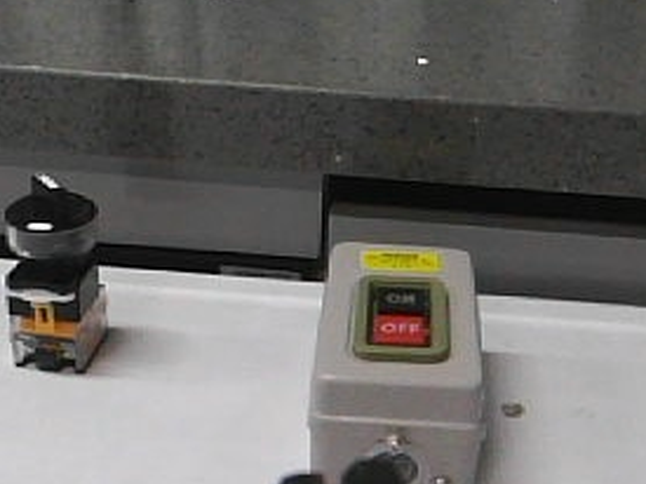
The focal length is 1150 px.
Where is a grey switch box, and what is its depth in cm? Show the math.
Location: (395, 384)
Opposite edges: (315, 364), (481, 377)
Size in the image = √((481 - 315)² + (377 - 364)²) = 167 px
Real size ≈ 5.5 cm
Distance from the camera = focal length · real size / size in the image = 1150 · 5.5 / 167 = 37.9 cm
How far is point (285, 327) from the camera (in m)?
0.501
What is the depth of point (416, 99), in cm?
48.9
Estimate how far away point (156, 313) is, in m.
0.506
